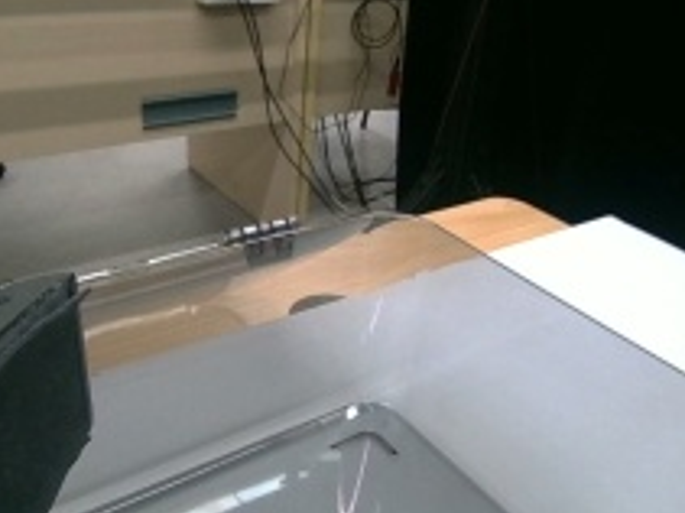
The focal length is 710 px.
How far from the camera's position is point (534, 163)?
5.126ft

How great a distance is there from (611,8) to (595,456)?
1.308 metres

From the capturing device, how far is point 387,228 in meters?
0.284

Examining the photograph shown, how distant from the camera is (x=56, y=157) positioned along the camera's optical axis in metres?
2.130

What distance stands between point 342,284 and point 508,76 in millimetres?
1218

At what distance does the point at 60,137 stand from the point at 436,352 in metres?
1.231

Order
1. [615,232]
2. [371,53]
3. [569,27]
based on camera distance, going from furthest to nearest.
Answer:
[371,53]
[569,27]
[615,232]

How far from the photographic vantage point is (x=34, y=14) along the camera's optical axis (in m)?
1.194

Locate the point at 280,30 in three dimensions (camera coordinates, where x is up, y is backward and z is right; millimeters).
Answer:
(469, -1465, -128)

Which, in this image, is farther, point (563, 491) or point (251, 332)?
point (251, 332)

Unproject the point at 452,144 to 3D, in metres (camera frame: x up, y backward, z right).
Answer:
(0.227, -1.433, 0.224)

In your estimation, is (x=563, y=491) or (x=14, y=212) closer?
(x=563, y=491)

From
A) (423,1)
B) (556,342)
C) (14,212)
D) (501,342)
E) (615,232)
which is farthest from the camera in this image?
(14,212)

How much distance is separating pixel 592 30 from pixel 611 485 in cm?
133.7

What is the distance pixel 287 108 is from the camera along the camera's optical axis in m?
1.581

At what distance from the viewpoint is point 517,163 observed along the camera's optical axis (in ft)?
5.051

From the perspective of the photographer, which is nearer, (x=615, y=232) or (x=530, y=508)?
(x=530, y=508)

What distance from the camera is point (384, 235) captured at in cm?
28.6

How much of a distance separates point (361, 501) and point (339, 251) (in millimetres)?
99

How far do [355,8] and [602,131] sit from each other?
1.935 feet

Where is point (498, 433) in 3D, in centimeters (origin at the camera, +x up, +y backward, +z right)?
(-6.9, -27.3, 6.0)

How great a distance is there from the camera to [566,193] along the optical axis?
5.055 ft

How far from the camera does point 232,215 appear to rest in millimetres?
1881
